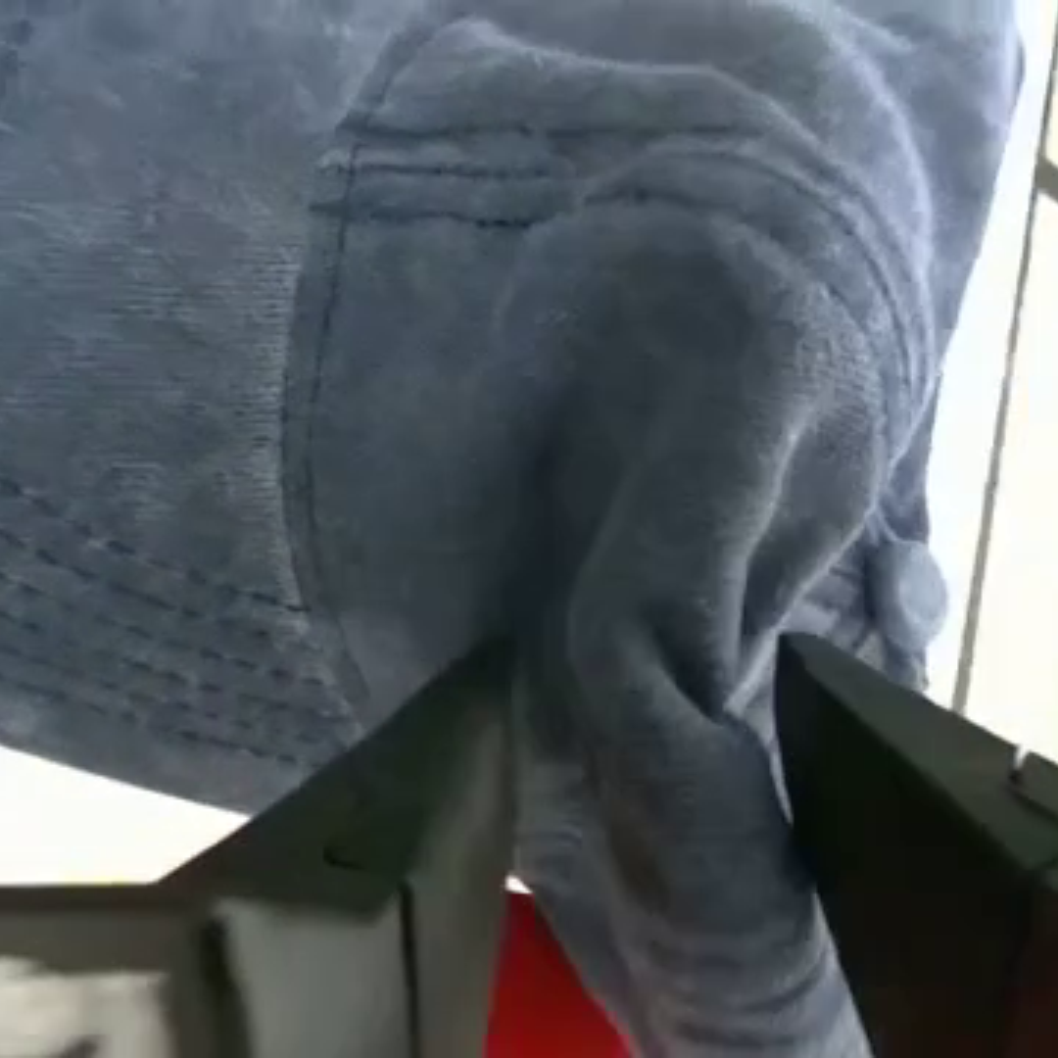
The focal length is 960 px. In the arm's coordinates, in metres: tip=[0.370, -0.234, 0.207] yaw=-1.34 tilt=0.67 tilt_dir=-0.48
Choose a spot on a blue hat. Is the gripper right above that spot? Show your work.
Blue hat: pixel (612, 442)
Going straight down, the gripper lands at: (669, 682)
Error right in the picture ≈ -0.015 m
Error up in the picture ≈ 0.023 m
Picture right, in the arm's axes = (cos(yaw), sin(yaw)) = (cos(-1.34), sin(-1.34)) = (0.229, -0.973)
Picture up, in the arm's axes = (-sin(yaw), cos(yaw)) = (0.973, 0.229)
Move = error right · picture right + error up · picture up = -0.015 · (0.229, -0.973) + 0.023 · (0.973, 0.229) = (0.019, 0.020) m
New position = tip + move = (0.370, -0.234) + (0.019, 0.020) = (0.389, -0.214) m
Length of the move = √(0.019² + 0.020²) = 0.028 m
Lined up (within 0.02 m)? 0.028 ≥ 0.02, so no
